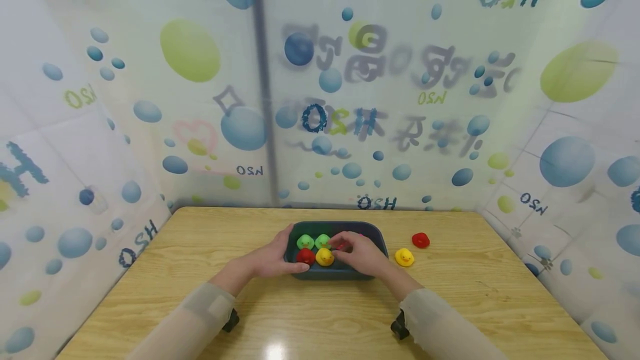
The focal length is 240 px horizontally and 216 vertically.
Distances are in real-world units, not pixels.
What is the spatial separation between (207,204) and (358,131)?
0.560 meters

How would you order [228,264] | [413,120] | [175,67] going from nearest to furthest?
[228,264]
[175,67]
[413,120]

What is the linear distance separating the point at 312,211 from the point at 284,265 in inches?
11.87

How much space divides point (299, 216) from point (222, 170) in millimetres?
279

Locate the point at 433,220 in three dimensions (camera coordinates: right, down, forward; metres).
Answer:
(0.341, 0.144, 0.749)

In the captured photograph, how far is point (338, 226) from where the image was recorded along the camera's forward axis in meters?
0.661

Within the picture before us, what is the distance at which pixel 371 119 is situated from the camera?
0.636 metres

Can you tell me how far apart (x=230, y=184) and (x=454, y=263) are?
67.6cm

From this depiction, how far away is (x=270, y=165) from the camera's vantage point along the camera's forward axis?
0.692 meters

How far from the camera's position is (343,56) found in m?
0.557

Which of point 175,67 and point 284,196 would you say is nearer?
point 175,67

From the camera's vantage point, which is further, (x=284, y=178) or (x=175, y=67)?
(x=284, y=178)

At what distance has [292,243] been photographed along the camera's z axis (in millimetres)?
631

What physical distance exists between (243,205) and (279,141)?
29.4 cm

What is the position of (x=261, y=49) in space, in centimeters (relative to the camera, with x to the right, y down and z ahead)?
(-13.9, -31.5, 51.8)

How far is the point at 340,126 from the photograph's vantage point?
64.7cm

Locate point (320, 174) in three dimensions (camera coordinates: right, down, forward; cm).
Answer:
(-1.6, -1.8, 73.5)

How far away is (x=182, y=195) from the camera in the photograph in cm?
76.3

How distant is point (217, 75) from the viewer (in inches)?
21.50

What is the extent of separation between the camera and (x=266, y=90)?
569 mm

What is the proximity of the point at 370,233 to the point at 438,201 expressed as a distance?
1.012ft

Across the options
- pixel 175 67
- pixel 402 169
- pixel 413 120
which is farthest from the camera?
pixel 402 169

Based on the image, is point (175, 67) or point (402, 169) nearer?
point (175, 67)
